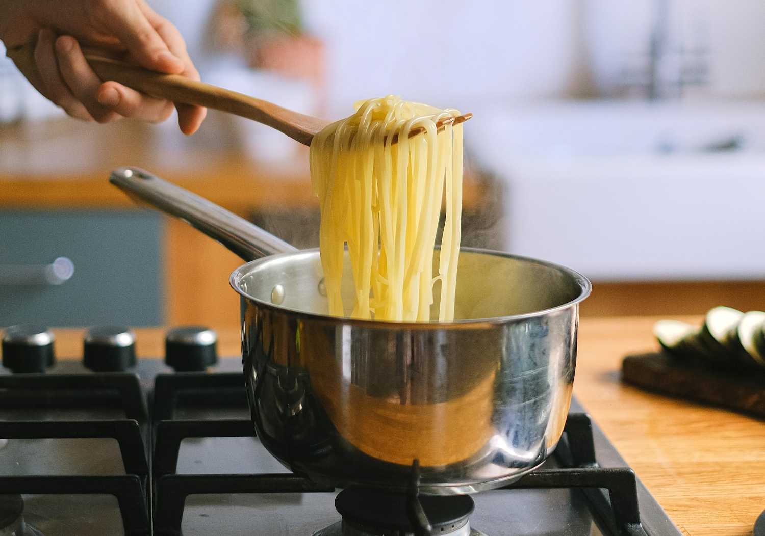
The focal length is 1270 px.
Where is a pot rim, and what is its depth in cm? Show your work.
Pixel: (409, 324)
Edge pixels: (232, 288), (584, 297)
Apparent size = √((584 - 232)² + (297 - 288)²) = 352 px
Actual size ≈ 16.6 cm
Depth = focal length × actual size / apparent size = 1270 × 16.6 / 352 = 59.9 cm
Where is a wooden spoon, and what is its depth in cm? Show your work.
Pixel: (198, 93)
Edge pixels: (10, 51), (466, 120)
Apparent size = √((466 - 10)² + (120 - 51)²) = 461 px
Actual size ≈ 27.6 cm
Depth = focal length × actual size / apparent size = 1270 × 27.6 / 461 = 76.0 cm
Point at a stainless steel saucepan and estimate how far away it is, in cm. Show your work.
Pixel: (394, 367)
Edge pixels: (111, 180), (562, 417)
Apparent size = √((562 - 111)² + (417 - 180)²) = 509 px
Actual size ≈ 24.4 cm
Depth = focal length × actual size / apparent size = 1270 × 24.4 / 509 = 60.9 cm
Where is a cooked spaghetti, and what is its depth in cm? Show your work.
Pixel: (389, 209)
Edge pixels: (385, 97), (394, 319)
Apparent size = √((394 - 385)² + (319 - 97)²) = 222 px
Actual size ≈ 13.1 cm
Depth = focal length × actual size / apparent size = 1270 × 13.1 / 222 = 74.9 cm
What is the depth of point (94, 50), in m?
0.869
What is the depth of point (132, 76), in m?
0.821
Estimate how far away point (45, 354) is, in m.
0.825
